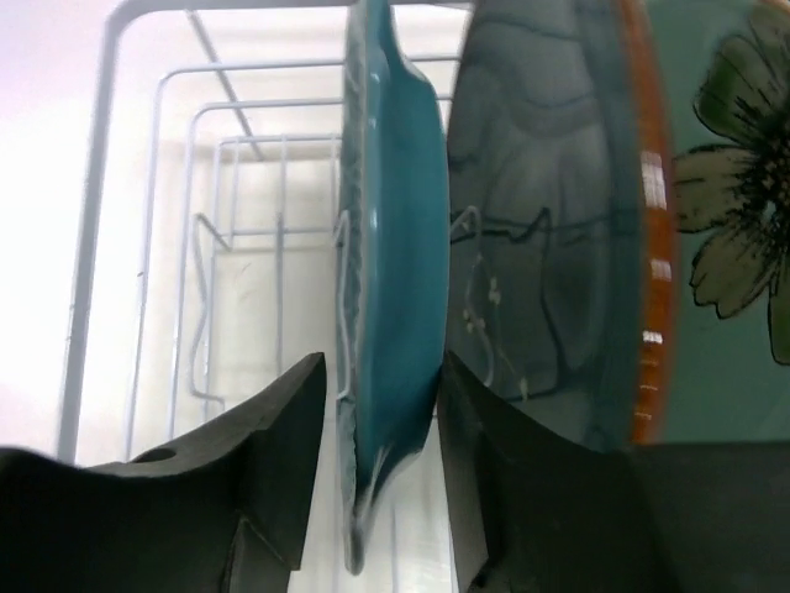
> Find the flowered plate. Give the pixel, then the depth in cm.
(728, 185), 15 cm
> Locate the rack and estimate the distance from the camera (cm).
(93, 247), 19 cm
